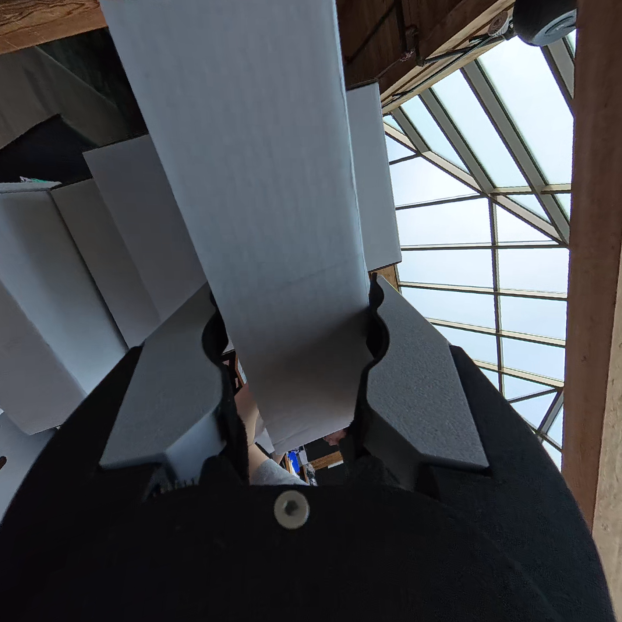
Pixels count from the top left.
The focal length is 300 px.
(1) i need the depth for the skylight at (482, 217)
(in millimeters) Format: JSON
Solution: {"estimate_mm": 4931}
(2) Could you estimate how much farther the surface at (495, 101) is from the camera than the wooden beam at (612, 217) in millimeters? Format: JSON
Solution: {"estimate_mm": 2085}
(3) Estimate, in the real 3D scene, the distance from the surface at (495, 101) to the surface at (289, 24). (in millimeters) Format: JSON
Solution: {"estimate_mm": 4522}
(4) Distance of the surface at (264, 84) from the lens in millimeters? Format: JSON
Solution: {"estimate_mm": 72}
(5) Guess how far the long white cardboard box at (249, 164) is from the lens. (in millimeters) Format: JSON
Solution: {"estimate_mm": 79}
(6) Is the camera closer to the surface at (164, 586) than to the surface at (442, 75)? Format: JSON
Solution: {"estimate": true}
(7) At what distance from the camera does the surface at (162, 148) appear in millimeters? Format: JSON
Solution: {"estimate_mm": 73}
